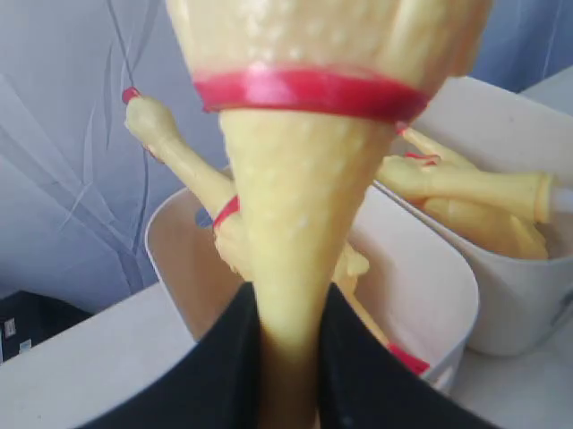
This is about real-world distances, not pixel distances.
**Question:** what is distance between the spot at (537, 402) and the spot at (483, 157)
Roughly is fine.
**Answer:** It's about 24 centimeters.

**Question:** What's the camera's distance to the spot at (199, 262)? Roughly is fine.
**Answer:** It's about 43 centimeters away.

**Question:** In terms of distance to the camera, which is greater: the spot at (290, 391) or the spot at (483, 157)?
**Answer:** I'd go with the spot at (483, 157).

